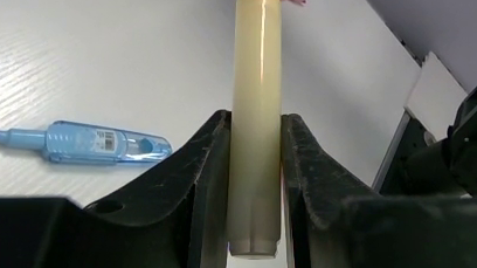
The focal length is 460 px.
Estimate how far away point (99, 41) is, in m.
0.348
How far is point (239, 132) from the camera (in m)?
0.121
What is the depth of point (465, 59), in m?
0.739
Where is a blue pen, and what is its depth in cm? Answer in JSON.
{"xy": [66, 143], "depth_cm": 28.1}
